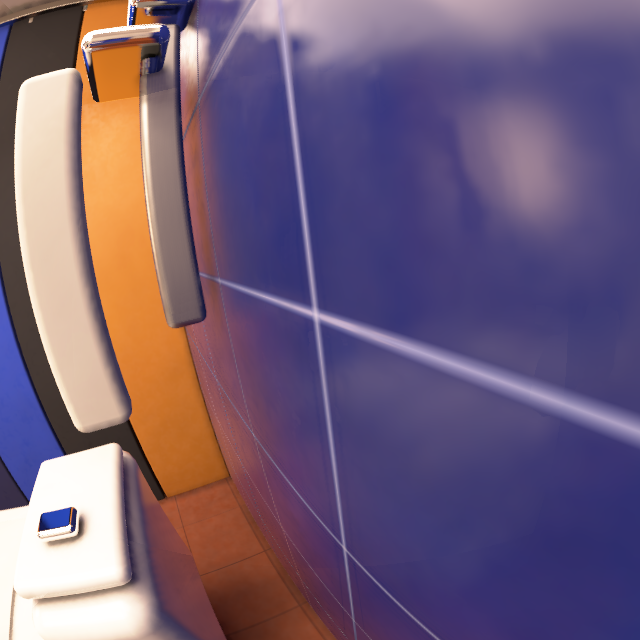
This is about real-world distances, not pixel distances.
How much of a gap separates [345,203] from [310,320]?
3.64 inches

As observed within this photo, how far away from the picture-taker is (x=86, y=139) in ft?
2.820

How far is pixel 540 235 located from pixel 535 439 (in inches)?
2.81

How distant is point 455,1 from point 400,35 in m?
0.030

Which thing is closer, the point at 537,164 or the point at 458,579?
the point at 537,164

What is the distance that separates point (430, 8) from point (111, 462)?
72.2cm

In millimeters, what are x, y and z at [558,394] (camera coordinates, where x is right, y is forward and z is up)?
(78, 81, -24)

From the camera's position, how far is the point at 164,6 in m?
0.292

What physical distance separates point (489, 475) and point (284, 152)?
22.3cm

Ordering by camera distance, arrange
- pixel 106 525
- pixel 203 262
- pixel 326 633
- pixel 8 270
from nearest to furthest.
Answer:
pixel 106 525 < pixel 203 262 < pixel 326 633 < pixel 8 270

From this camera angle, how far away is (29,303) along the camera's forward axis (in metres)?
0.871

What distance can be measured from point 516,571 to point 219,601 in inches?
48.81

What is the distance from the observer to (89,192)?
0.927m

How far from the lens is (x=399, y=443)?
16.5 centimetres

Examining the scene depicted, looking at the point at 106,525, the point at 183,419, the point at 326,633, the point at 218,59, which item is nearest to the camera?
the point at 218,59

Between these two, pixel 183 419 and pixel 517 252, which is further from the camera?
pixel 183 419

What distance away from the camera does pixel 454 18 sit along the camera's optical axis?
6.8cm

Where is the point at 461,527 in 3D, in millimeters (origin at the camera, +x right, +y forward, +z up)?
(75, 131, -110)

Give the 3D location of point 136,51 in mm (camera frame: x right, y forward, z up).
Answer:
(-255, 271, 373)

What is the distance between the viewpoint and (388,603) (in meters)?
0.233

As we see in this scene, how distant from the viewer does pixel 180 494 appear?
53.47 inches

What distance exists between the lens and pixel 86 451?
50.1 centimetres

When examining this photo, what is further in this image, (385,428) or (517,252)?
(385,428)
